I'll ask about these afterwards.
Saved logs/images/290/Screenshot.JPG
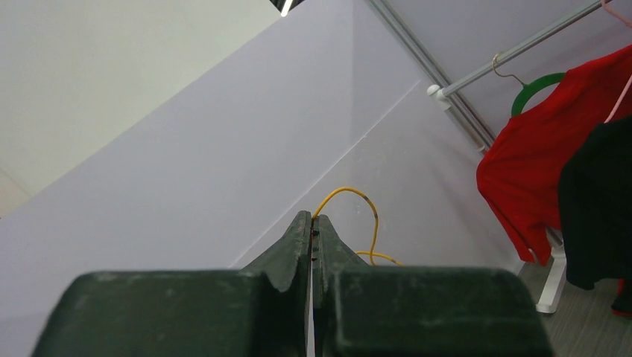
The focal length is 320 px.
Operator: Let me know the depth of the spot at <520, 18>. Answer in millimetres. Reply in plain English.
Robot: Somewhere near 679 millimetres.
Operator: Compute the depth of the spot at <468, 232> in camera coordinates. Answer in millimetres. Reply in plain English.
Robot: Estimated at 885 millimetres.
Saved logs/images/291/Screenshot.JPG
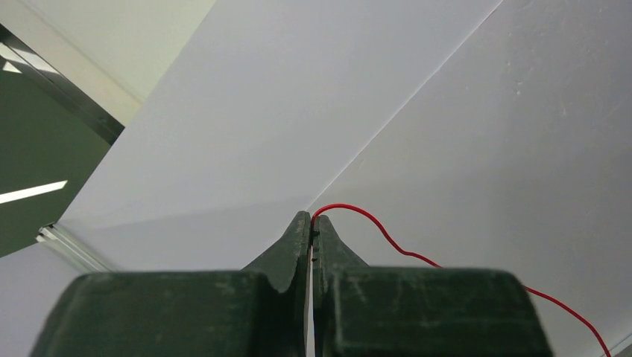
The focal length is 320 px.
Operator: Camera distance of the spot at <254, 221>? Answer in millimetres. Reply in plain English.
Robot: 605 millimetres, roughly.
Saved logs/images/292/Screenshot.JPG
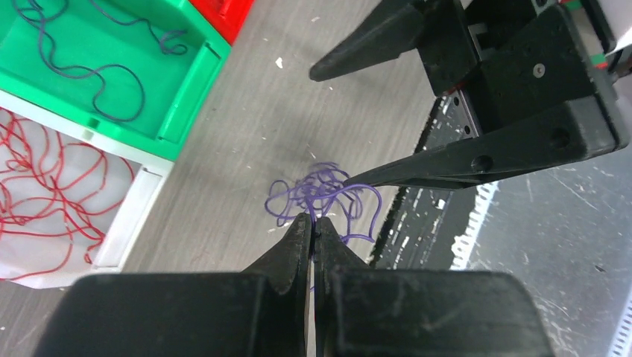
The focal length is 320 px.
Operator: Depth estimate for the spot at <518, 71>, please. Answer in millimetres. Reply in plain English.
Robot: Depth: 146 millimetres.
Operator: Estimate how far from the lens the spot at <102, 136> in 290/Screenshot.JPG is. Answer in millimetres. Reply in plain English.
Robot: 696 millimetres.
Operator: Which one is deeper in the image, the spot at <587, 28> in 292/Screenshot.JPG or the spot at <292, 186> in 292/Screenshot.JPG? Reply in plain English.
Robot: It would be the spot at <292, 186> in 292/Screenshot.JPG.
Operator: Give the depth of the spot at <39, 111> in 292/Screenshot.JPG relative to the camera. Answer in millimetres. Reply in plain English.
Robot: Close to 224 millimetres.
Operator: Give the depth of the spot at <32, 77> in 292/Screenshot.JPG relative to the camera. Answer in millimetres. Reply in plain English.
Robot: I'd say 282 millimetres.
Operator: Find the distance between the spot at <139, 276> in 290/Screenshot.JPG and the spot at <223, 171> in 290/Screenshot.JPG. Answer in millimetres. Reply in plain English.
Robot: My estimate is 689 millimetres.
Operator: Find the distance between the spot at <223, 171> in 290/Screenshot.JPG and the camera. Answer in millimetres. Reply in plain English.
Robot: Close to 699 millimetres.
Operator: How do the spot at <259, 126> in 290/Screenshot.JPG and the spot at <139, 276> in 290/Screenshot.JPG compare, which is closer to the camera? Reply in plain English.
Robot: The spot at <139, 276> in 290/Screenshot.JPG, it seems.
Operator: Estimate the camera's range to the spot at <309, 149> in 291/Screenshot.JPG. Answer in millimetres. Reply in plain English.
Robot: I'd say 574 millimetres.
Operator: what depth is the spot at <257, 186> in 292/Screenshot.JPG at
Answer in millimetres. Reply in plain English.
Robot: It's about 349 millimetres away.
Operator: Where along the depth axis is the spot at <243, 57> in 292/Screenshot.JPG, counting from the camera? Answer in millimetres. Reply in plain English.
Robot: 335 millimetres, roughly.
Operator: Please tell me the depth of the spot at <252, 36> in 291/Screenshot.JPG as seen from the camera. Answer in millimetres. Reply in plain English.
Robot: About 542 millimetres from the camera.
